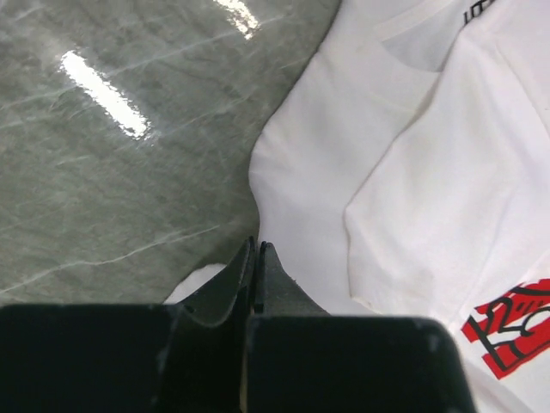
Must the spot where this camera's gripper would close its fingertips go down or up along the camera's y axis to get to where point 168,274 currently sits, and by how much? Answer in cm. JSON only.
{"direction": "down", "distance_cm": 2.9}

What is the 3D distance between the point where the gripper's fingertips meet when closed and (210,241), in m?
0.089

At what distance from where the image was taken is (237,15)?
17.2cm

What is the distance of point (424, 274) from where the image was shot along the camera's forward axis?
0.907 ft

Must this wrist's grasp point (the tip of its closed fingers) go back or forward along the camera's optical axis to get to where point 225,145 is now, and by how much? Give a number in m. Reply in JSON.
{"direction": "forward", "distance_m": 0.053}

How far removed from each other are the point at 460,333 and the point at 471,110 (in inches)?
8.89

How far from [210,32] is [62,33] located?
0.233ft

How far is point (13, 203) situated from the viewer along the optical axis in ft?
0.632

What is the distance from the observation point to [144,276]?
232 millimetres

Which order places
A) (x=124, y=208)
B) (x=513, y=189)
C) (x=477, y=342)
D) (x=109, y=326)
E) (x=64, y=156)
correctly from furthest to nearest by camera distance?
1. (x=477, y=342)
2. (x=513, y=189)
3. (x=124, y=208)
4. (x=64, y=156)
5. (x=109, y=326)

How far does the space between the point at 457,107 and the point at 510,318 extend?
0.799 ft

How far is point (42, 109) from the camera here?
0.174 m

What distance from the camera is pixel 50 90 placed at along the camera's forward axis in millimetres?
171

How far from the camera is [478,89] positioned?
216mm

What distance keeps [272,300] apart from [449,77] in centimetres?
19.8

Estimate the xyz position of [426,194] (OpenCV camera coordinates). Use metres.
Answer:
(0.112, -0.010, 0.244)

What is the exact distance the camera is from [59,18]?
15.8 cm

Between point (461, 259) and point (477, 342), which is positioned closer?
point (461, 259)

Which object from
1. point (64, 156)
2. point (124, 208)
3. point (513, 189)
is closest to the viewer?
point (64, 156)

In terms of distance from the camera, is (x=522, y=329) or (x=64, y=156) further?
(x=522, y=329)

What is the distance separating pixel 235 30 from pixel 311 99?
2.21 inches

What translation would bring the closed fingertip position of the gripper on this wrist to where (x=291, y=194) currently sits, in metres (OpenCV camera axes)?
(0.018, -0.027, 0.072)

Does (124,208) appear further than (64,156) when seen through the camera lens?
Yes

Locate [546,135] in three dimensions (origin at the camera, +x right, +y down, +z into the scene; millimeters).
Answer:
(201, -54, 244)

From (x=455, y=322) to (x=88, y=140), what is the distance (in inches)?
13.21

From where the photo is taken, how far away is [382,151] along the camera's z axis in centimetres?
22.4

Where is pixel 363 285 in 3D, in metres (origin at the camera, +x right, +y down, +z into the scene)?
(0.072, 0.061, 0.270)
